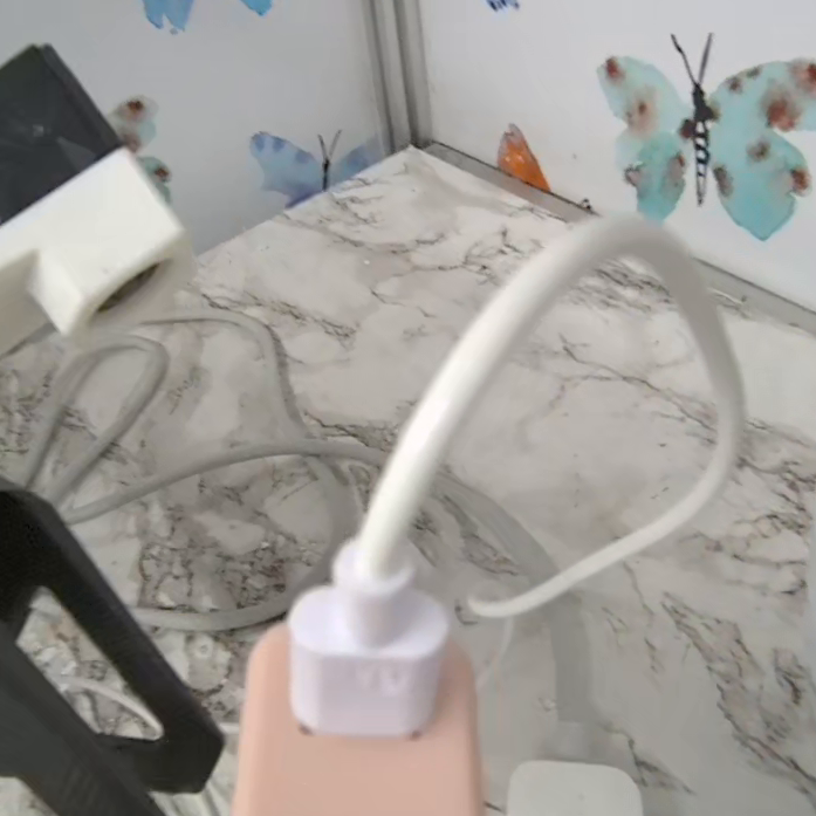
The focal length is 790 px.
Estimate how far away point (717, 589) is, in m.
0.311
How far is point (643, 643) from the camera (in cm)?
30.2
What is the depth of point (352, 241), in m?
0.547
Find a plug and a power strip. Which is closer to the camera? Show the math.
Plug: pixel (365, 626), depth ≈ 7.3 cm
Power strip: pixel (576, 807), depth ≈ 24.2 cm
Comparison: 7.3 < 24.2
Closer to the camera: plug
